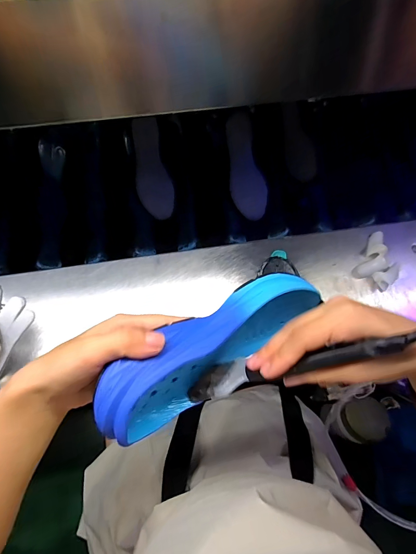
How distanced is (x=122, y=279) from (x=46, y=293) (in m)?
0.134

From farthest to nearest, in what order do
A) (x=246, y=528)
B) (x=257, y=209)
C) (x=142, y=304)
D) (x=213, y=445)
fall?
1. (x=257, y=209)
2. (x=142, y=304)
3. (x=213, y=445)
4. (x=246, y=528)

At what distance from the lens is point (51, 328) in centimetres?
53.0

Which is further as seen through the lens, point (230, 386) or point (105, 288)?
point (105, 288)

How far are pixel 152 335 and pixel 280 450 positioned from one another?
0.986ft

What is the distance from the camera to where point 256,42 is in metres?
0.533

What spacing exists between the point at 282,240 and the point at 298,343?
16.34 inches

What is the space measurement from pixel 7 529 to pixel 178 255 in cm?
43.5

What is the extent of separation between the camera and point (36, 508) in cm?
112.5

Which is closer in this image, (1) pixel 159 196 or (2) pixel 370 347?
(2) pixel 370 347

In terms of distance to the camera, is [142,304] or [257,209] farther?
[257,209]

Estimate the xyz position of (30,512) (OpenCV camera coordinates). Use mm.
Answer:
(-637, 848, 1111)

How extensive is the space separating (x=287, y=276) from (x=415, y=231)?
485 mm

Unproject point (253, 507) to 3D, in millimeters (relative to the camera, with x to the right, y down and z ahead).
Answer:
(36, 184, 247)

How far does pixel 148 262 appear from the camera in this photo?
57.9 cm

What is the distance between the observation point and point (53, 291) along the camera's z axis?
0.547 metres

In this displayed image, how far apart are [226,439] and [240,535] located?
0.202m

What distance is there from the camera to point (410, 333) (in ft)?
0.654

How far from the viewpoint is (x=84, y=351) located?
7.99 inches

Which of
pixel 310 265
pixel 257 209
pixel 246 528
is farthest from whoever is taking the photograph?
pixel 257 209

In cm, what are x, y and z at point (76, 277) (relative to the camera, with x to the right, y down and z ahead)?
(-23.6, 0.0, 55.6)

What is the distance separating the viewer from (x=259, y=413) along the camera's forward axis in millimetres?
467

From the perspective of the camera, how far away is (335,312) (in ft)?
0.712
